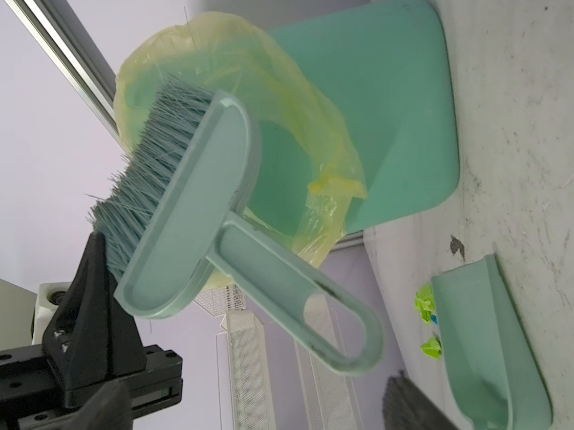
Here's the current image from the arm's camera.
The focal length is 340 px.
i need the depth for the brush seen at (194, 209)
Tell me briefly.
The depth is 17.3 centimeters.

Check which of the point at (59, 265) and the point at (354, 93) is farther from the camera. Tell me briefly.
The point at (59, 265), it's more distant.

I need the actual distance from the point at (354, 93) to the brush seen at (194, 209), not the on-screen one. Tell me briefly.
roughly 16.4 centimeters

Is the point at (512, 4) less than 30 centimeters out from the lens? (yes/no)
Yes.

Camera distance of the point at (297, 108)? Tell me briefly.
The point at (297, 108) sits about 24.7 centimeters away.

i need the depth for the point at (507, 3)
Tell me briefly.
The depth is 20.3 centimeters.

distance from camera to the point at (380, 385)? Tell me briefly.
81.8 centimeters.

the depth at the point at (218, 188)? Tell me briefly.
I'd estimate 16.7 centimeters.

